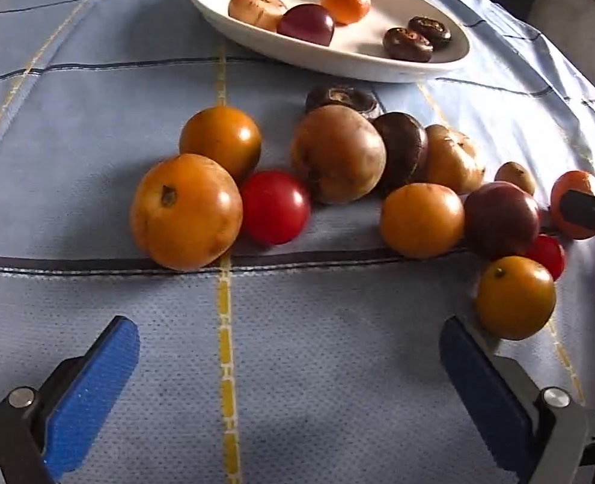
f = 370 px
> Which is nearer to us in this shot, the orange fruit at x=515, y=297 or the white oval plate at x=234, y=20?
A: the orange fruit
B: the white oval plate
A
> Which is the far one, the point at x=372, y=81 or the point at x=285, y=156?
A: the point at x=372, y=81
B: the point at x=285, y=156
A
> Does the point at x=137, y=379 or the point at x=362, y=67 sit farther from the camera?
A: the point at x=362, y=67
B: the point at x=137, y=379
A
> Figure out the depth difference between the point at x=404, y=50 and the closer point at x=255, y=358
A: 12.4 centimeters
B: 24.5 centimeters
A
> If I'm looking through this camera, how far away is the point at x=51, y=50?
A: 69.8 centimeters
B: 22.3 centimeters
C: 47.7 centimeters
D: 32.6 centimeters
B
> Say how far the white oval plate at x=234, y=20 is from the orange fruit at x=515, y=297.
A: 41.4 centimeters
B: 21.9 centimeters
B
> What is the direct line distance between the point at x=372, y=81 and the point at x=362, y=67?
A: 8.5 centimeters
B: 4.7 centimeters
C: 2.6 centimeters
B
